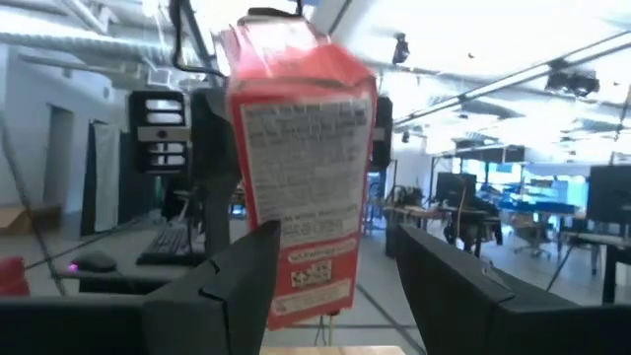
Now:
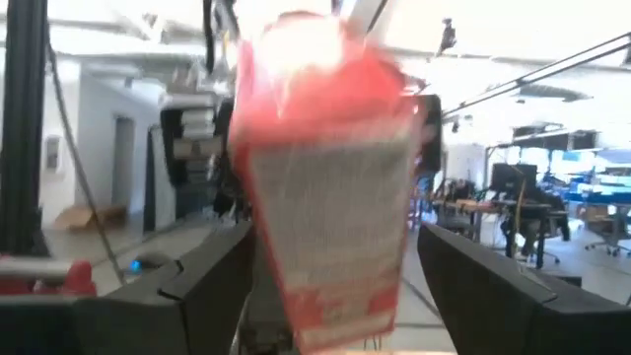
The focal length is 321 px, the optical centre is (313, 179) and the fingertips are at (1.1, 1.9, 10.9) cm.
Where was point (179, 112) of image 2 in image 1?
[144, 98]
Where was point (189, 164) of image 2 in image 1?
[152, 149]
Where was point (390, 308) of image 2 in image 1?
[350, 278]
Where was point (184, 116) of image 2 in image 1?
[148, 103]
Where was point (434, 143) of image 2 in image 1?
[384, 142]
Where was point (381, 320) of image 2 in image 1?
[340, 291]
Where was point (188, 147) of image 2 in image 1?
[154, 131]
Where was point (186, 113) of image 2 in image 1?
[150, 100]
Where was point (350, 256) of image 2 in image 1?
[317, 214]
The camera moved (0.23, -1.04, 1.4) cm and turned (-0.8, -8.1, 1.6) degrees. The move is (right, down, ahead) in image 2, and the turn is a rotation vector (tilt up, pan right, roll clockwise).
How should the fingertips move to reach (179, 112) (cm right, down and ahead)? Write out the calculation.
In image 1: (144, 98)
Lens distortion: small, but the parallax is too slight for a reliable depth
Estimated depth ≈ 20.5 cm
Right of the camera = (x − centre x) × depth / focal length = (179 − 313) × 20.5 / 321 = -8.6 cm
Down from the camera = (y − centre y) × depth / focal length = (112 − 179) × 20.5 / 321 = -4.3 cm
From the fingertips = (right, down, depth) − fingertips = (-8.6, -4.3, 20.5) − (1.1, 1.9, 10.9) = (-9.7, -6.2, 9.6) cm
Between the fingers? no
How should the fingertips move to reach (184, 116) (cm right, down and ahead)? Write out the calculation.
In image 1: (148, 103)
Lens distortion: small, but the parallax is too slight for a reliable depth
Estimated depth ≈ 20.8 cm
Right of the camera = (x − centre x) × depth / focal length = (184 − 313) × 20.8 / 321 = -8.4 cm
Down from the camera = (y − centre y) × depth / focal length = (116 − 179) × 20.8 / 321 = -4.1 cm
From the fingertips = (right, down, depth) − fingertips = (-8.4, -4.1, 20.8) − (1.1, 1.9, 10.9) = (-9.5, -6.0, 9.9) cm
Between the fingers? no
